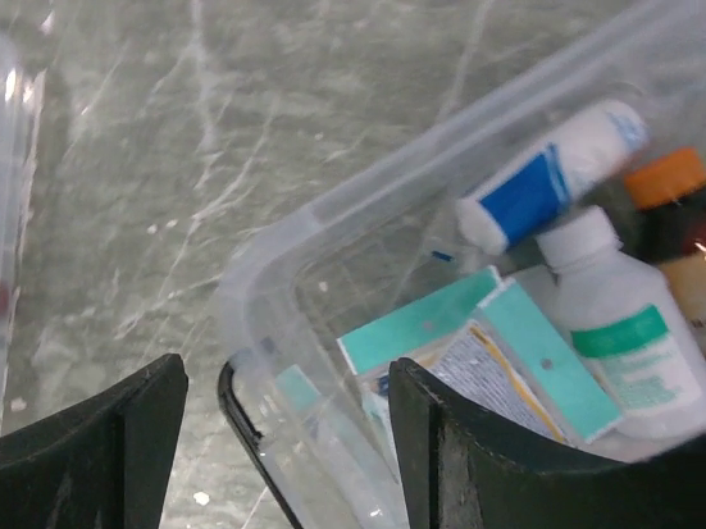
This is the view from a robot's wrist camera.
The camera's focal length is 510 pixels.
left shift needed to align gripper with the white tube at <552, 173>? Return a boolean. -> False
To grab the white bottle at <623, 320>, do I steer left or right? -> right
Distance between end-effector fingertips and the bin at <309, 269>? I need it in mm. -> 113
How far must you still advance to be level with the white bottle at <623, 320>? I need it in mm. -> 45
